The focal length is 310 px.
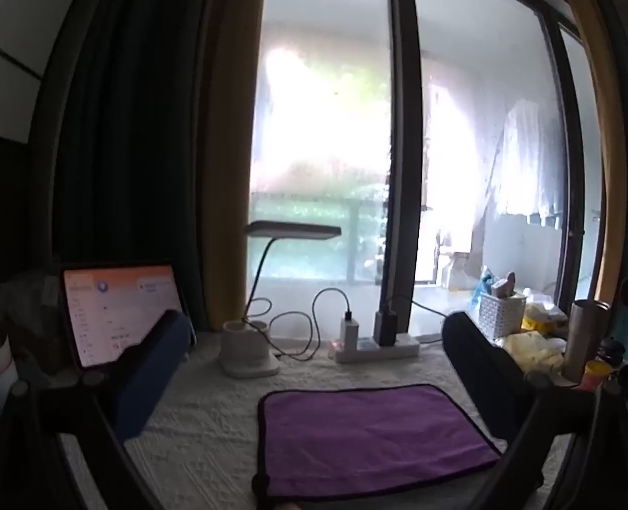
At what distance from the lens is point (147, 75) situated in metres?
0.481

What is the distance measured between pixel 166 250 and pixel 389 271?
22.13 inches

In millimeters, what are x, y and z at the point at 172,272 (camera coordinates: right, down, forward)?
(-284, 40, 569)

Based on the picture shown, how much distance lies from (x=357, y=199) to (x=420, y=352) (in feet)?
1.375

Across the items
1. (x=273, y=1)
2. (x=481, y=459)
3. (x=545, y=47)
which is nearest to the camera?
(x=481, y=459)

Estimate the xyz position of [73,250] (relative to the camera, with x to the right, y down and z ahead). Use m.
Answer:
(-0.511, 0.004, 0.502)

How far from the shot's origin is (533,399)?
0.196ft

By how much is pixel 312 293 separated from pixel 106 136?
629 mm

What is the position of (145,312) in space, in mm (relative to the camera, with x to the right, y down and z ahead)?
(-306, 111, 491)

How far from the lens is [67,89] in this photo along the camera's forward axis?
420 mm

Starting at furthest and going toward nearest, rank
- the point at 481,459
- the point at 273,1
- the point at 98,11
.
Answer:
the point at 273,1 → the point at 98,11 → the point at 481,459

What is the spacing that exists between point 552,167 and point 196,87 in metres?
1.277

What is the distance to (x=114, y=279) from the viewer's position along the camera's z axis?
1.508ft

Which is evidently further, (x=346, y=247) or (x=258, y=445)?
(x=346, y=247)

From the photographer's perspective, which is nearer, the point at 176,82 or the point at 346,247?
the point at 176,82

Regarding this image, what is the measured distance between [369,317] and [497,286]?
1.204ft

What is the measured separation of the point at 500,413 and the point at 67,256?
2.341 feet

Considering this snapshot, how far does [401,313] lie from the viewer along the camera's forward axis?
81.5 cm

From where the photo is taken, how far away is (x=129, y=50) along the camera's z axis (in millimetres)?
445

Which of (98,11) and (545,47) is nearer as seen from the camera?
(98,11)

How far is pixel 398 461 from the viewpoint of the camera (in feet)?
0.988

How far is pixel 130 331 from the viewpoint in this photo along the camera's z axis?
45.5 centimetres

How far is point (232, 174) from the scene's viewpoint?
1.858ft
